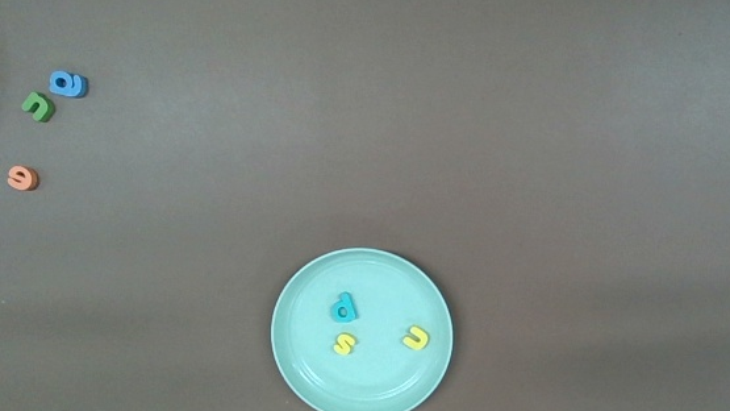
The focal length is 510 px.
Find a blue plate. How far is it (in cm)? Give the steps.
Position in the image: (349, 355)
Edges: (271, 335), (451, 335)
Size in the image = 451 - 271 = 180 px
Real size ≈ 19.9 cm
Depth = focal length × real size / size in the image = 510 × 19.9 / 180 = 56.4 cm
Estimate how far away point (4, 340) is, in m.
0.593
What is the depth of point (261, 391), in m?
0.599
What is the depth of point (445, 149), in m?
0.545
